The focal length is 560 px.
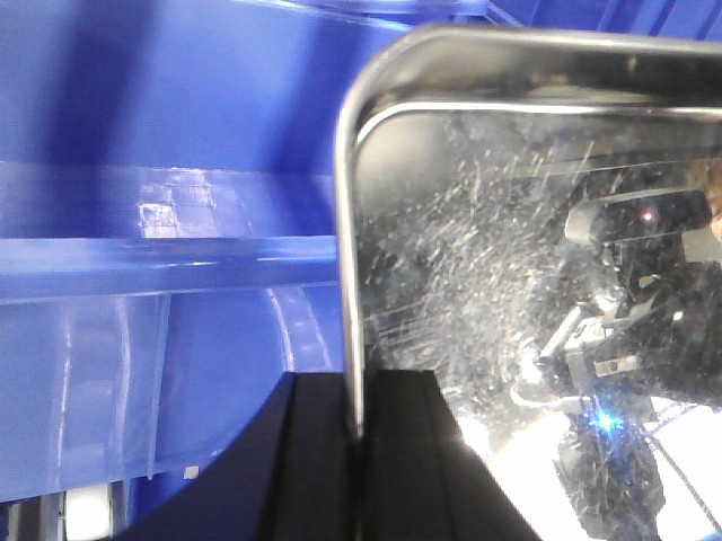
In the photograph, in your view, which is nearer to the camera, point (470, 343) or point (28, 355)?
point (470, 343)

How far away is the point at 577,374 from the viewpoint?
0.538 feet

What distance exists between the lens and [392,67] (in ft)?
0.419

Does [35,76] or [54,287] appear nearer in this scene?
[54,287]

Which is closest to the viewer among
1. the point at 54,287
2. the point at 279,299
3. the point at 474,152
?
the point at 474,152

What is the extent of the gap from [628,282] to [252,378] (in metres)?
0.210

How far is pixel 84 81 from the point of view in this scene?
437 mm

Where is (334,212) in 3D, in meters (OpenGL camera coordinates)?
(-0.002, 0.007, -0.115)

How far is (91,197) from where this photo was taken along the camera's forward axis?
1.503ft

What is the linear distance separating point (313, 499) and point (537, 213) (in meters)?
0.108

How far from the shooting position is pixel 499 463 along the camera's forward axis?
15.8 centimetres

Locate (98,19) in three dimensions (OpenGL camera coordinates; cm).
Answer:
(-18.0, 16.4, -40.9)

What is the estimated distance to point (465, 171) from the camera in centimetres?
14.9

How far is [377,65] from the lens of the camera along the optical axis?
0.125 metres

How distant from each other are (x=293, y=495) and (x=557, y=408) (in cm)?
10.9

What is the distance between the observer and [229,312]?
0.899ft

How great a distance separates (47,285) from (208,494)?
0.154 m
